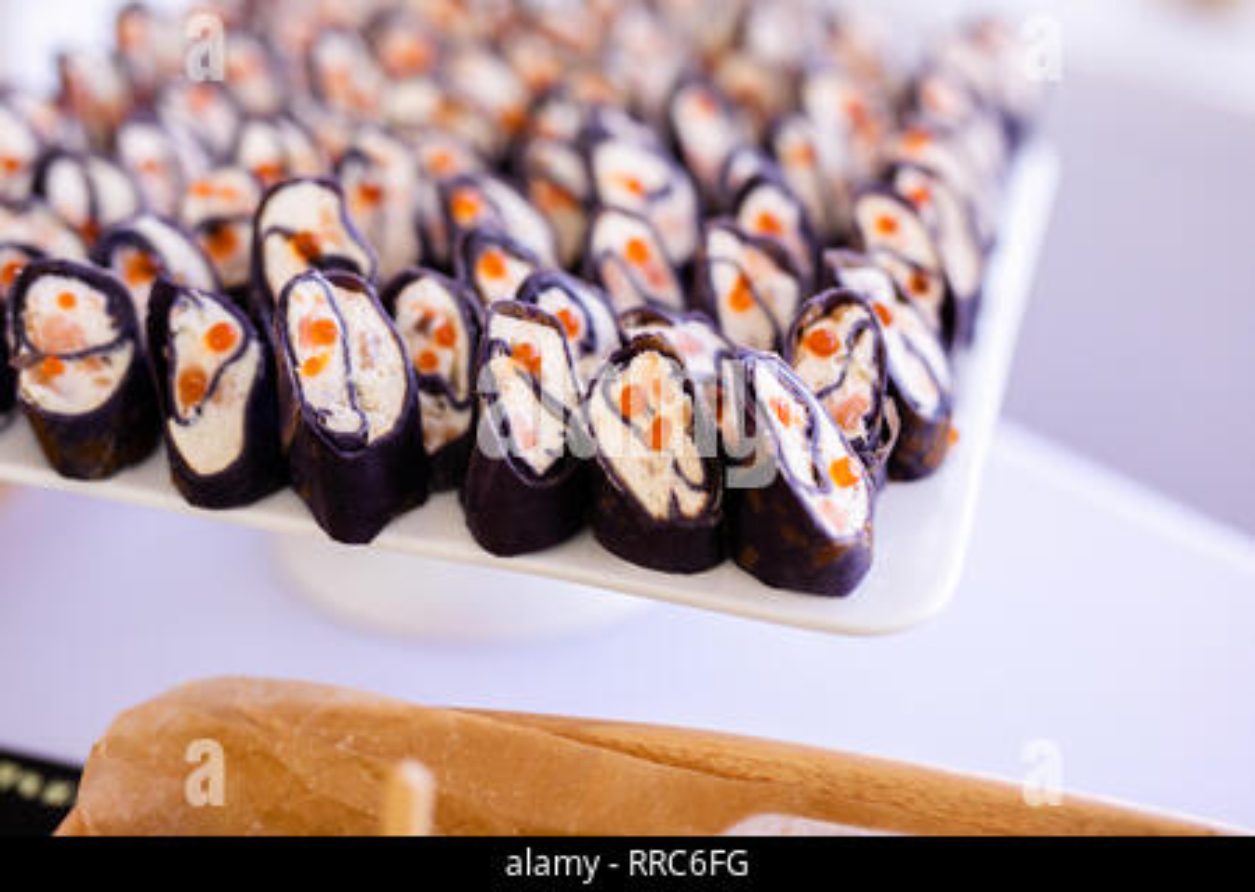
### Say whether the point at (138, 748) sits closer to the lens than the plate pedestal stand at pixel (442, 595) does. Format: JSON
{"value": true}

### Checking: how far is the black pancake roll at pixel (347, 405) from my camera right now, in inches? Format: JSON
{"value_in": 17.9}

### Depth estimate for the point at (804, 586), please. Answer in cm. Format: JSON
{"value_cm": 44.1}

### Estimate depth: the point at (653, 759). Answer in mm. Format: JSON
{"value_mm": 421}

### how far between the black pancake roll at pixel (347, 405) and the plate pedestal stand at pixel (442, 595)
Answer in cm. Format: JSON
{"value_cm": 7.2}

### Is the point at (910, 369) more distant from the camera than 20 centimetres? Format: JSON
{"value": true}

